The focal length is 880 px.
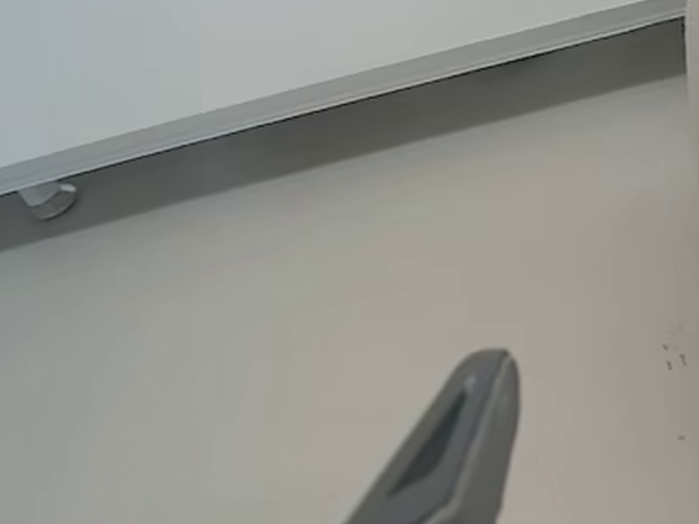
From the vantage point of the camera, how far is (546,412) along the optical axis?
0.525 metres

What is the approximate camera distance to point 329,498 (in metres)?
0.547

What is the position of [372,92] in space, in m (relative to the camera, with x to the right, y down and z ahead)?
(0.021, -0.127, 0.699)

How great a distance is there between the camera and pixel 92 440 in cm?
66.0

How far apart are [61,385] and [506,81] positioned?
1.365 ft

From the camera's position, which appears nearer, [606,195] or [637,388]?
[637,388]

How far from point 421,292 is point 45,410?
274 mm

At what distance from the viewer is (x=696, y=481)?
0.453 metres

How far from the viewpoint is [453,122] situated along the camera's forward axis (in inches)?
29.84

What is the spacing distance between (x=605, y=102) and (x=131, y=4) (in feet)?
1.114

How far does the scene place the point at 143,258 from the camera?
777 millimetres

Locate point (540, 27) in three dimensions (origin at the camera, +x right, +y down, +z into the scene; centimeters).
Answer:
(13.8, -17.4, 65.4)

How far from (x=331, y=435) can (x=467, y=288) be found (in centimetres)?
13.8

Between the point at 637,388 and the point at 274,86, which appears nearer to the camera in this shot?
the point at 637,388

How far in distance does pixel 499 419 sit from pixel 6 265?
31.09 inches

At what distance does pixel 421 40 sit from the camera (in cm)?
66.8

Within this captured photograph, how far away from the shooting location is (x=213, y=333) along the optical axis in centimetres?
68.9

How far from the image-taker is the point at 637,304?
557 mm

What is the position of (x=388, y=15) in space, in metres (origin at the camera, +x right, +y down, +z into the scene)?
(0.031, -0.172, 0.657)

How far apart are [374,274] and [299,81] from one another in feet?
0.488

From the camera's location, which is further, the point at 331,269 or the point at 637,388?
the point at 331,269
